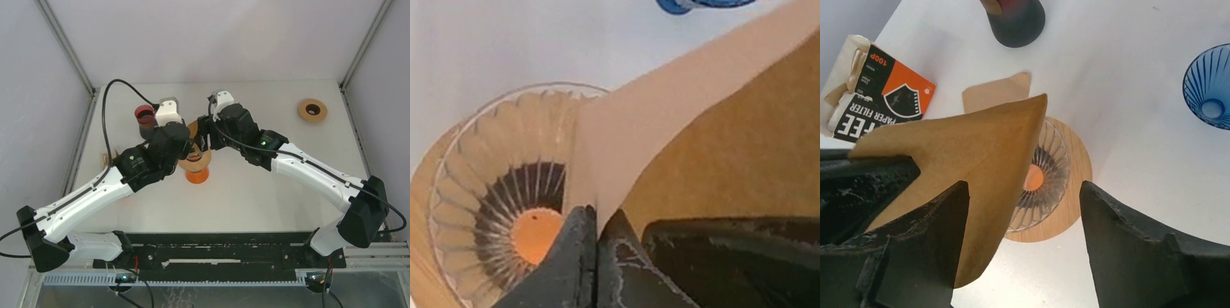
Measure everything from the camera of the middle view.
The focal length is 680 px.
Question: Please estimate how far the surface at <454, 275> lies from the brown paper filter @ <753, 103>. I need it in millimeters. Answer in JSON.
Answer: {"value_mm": 168}

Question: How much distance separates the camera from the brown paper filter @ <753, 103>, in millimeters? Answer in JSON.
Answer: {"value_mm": 143}

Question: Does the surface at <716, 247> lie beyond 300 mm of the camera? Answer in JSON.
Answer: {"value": false}

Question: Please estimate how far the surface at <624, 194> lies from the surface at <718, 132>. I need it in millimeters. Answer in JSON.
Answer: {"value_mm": 25}

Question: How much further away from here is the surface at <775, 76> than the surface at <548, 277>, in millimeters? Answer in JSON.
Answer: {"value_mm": 39}

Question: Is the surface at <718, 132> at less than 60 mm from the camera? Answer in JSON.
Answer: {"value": false}

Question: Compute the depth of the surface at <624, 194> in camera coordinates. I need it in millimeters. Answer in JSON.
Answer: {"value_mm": 137}

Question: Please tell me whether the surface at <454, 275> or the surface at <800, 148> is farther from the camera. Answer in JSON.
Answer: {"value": "surface at <454, 275>"}

